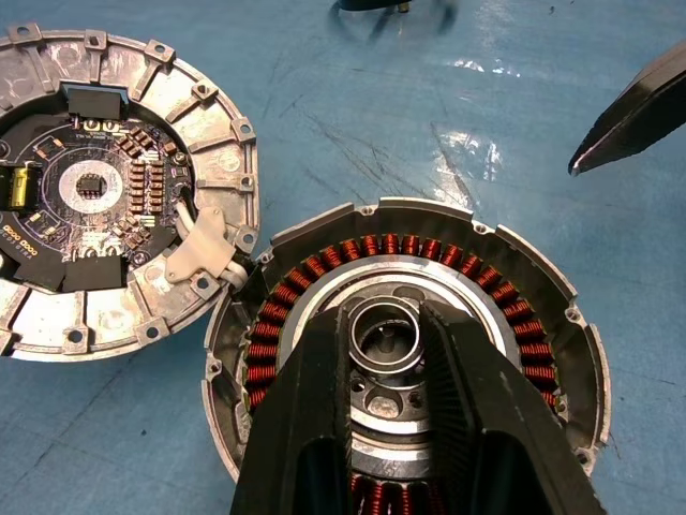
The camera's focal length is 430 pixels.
- the spot at (396, 27)/the spot at (142, 221) farther from lens: spot at (396, 27)
- the spot at (654, 309)/the spot at (27, 297) farther from lens: spot at (654, 309)
- the spot at (660, 411) z distance from camera (cm): 12.2
- lens-to-spot at (140, 483) distance (cm): 11.3
